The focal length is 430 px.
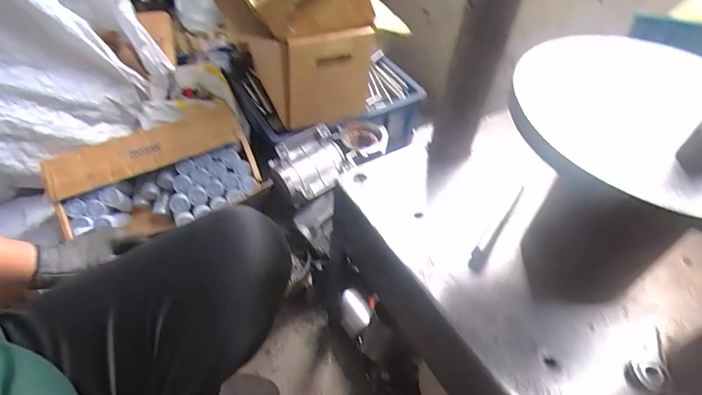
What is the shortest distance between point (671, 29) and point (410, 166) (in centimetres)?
43.5

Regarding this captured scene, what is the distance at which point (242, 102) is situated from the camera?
1.025m

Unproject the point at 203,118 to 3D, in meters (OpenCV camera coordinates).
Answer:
(-0.315, -0.168, 0.913)

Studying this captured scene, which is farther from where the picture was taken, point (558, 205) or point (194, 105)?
point (194, 105)

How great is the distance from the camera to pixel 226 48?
1.119 m

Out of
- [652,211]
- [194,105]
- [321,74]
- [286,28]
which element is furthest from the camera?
[194,105]

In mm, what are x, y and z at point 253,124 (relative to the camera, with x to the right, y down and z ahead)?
(-231, -173, 1011)

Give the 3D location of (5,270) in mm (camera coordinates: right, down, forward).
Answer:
(-428, 90, 529)

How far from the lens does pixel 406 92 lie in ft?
3.427

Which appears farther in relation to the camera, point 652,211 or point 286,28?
point 286,28

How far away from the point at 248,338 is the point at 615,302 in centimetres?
43.1

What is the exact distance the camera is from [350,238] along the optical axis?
2.371 feet

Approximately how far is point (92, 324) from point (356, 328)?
0.479 meters

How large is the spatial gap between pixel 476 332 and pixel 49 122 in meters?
0.901

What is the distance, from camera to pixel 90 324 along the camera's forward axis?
45.8 centimetres

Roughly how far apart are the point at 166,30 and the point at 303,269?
94.3 centimetres

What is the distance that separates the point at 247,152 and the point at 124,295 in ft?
1.574

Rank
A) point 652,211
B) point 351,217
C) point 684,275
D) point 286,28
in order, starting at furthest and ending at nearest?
point 286,28 → point 351,217 → point 684,275 → point 652,211

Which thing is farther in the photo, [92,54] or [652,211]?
[92,54]

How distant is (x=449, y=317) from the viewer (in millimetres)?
485

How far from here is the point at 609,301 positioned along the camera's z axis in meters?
0.495

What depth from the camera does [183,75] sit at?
1070mm

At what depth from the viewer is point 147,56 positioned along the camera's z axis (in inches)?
39.76
